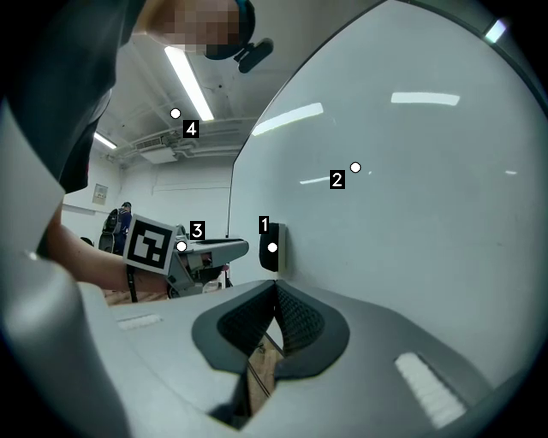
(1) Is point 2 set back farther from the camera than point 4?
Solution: no
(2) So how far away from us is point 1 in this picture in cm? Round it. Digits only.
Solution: 28
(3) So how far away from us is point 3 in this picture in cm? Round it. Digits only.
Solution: 16
